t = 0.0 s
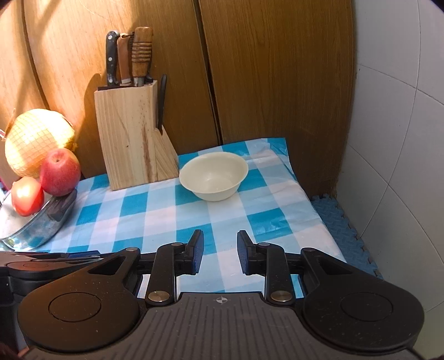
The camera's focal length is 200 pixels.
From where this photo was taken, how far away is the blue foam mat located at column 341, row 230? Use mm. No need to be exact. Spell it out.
Five hundred seventy-three millimetres
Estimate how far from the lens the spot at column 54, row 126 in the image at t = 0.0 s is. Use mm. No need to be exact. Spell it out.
Two hundred ninety-one millimetres
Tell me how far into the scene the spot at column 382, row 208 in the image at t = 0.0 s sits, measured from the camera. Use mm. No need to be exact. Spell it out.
Four hundred nineteen millimetres
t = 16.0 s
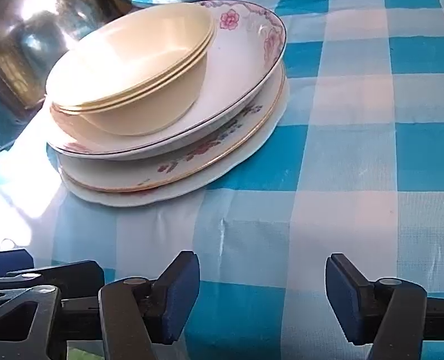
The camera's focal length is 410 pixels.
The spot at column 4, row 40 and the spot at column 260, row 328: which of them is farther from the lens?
The spot at column 4, row 40
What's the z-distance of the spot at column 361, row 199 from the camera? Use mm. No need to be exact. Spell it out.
Two hundred nineteen millimetres
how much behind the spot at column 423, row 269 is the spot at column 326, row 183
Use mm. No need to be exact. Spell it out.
Forty-six millimetres
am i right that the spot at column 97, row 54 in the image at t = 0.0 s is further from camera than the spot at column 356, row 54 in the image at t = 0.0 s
Nope
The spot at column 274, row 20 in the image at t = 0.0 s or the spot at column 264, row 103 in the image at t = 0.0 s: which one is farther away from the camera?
The spot at column 264, row 103 in the image at t = 0.0 s
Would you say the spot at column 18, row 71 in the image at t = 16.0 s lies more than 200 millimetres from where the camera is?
Yep
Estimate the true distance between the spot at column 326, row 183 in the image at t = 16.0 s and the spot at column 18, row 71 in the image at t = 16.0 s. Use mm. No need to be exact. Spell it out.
Four hundred twenty-seven millimetres
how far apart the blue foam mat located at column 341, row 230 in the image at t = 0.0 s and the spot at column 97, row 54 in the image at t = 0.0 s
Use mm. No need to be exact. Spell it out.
Seven hundred ninety-nine millimetres
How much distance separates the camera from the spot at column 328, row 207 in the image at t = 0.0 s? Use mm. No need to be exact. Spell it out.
Six hundred forty-nine millimetres
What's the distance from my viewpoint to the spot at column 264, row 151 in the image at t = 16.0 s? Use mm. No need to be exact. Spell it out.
Two hundred sixty-three millimetres
